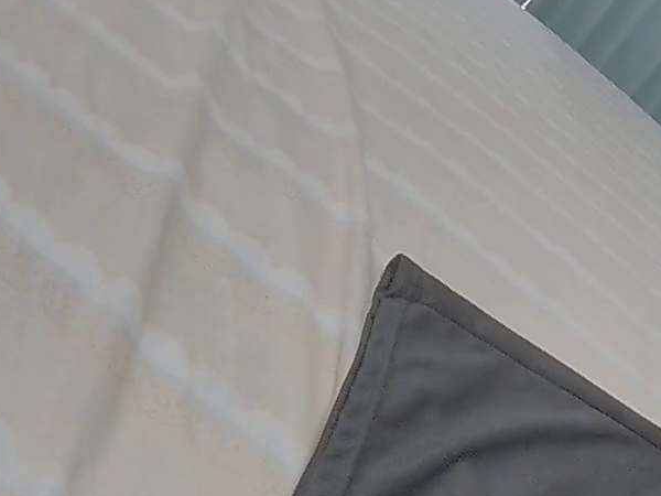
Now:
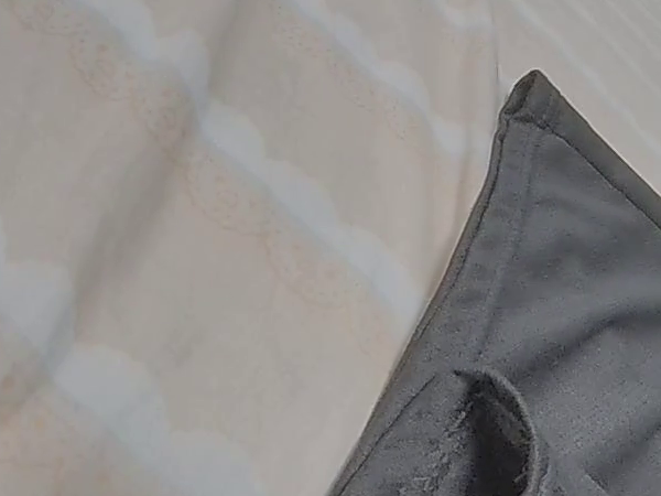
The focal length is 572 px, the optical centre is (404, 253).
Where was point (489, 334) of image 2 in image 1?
[354, 480]
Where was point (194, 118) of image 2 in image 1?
[134, 343]
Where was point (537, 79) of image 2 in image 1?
[401, 261]
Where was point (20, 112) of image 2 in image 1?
[15, 354]
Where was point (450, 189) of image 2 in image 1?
[328, 367]
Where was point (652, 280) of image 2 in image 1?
[509, 411]
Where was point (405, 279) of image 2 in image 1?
[294, 444]
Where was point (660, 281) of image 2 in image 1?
[516, 411]
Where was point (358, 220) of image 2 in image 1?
[257, 404]
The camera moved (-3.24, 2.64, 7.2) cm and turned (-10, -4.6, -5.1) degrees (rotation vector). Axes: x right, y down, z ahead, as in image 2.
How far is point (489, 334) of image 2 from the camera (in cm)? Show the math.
Match in image 1: (354, 480)
Lens distortion: too large to triangulate
Estimated depth ≈ 16.5 cm
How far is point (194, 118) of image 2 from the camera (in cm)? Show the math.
Match in image 1: (134, 343)
Lens distortion: too large to triangulate
Estimated depth ≈ 15.3 cm
